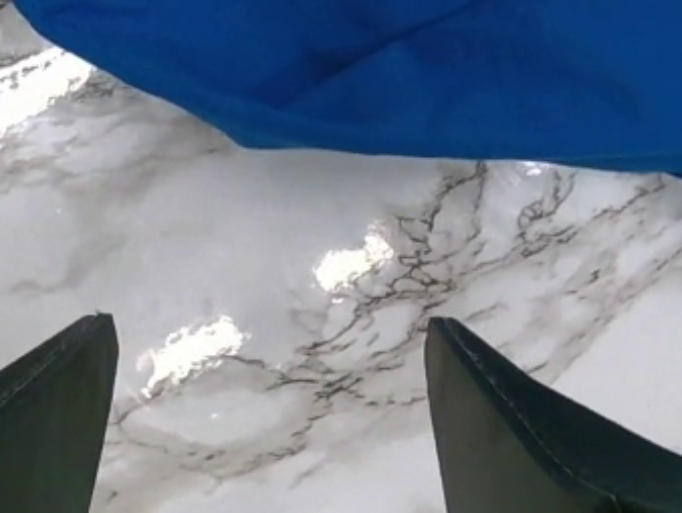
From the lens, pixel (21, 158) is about 21.8 cm away.
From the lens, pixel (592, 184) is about 23.9 cm away.
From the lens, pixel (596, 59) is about 19.4 cm away.
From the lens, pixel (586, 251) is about 24.4 cm away.
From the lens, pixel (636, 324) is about 25.3 cm away.
